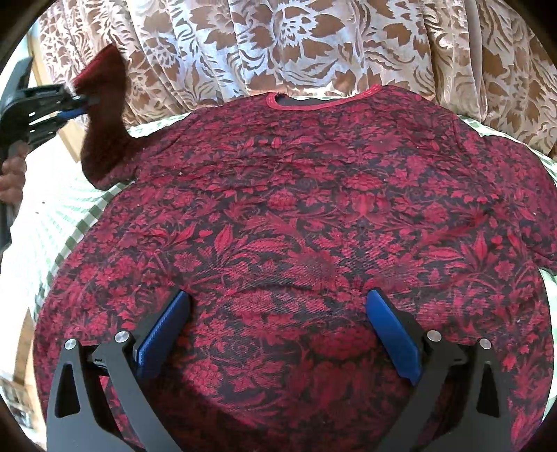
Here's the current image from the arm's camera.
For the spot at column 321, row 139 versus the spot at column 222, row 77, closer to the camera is the spot at column 321, row 139.
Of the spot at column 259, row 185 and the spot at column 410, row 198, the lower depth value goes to the spot at column 410, row 198.
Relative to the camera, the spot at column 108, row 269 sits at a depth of 5 inches.
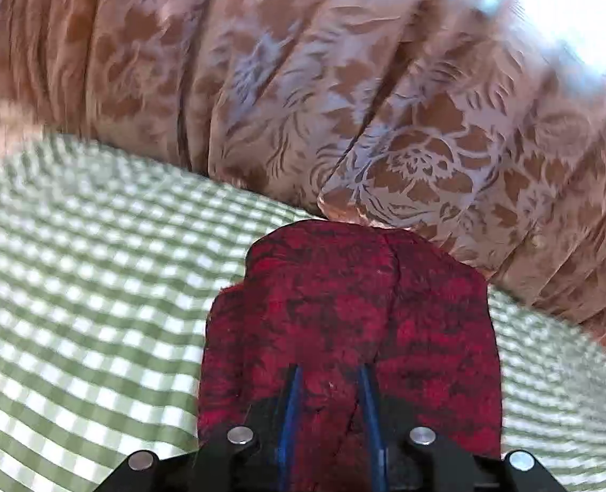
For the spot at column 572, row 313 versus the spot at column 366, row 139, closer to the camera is the spot at column 366, row 139.
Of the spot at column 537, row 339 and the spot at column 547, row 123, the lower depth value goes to the spot at column 547, row 123.
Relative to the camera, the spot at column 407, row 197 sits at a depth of 20 inches.
